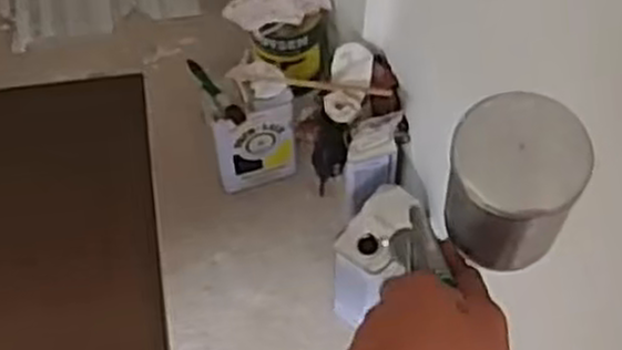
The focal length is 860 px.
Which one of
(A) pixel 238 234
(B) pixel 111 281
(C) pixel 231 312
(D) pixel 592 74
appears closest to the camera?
(D) pixel 592 74

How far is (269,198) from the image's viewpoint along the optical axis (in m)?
2.104

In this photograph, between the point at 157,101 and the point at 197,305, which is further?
the point at 157,101

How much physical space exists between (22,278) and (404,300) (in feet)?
2.150

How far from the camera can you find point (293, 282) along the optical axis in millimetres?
1744

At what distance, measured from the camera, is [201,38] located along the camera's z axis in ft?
7.072

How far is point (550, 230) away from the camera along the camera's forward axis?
510mm

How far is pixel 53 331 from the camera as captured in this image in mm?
1017

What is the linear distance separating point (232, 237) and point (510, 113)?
5.052ft

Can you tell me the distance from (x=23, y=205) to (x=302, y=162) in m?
0.913

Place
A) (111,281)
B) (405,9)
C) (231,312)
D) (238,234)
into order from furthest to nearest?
(238,234) → (231,312) → (405,9) → (111,281)

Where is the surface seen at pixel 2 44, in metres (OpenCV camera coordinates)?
(-0.771, -0.326, 2.190)

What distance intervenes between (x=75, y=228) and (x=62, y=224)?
16 mm

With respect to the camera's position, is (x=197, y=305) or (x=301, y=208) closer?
(x=197, y=305)

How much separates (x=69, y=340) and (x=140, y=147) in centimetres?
26.4

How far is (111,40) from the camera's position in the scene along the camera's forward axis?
2.181m

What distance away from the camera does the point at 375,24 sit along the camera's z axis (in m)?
1.676

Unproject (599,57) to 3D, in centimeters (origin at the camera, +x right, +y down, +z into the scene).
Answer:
(29.9, -12.2, 88.7)

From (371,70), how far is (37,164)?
0.809 metres

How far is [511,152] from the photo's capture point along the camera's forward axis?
486 millimetres

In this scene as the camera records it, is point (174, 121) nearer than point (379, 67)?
No

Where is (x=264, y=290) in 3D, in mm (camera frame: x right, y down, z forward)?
(-94, 235, 1758)

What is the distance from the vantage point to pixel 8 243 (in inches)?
40.15
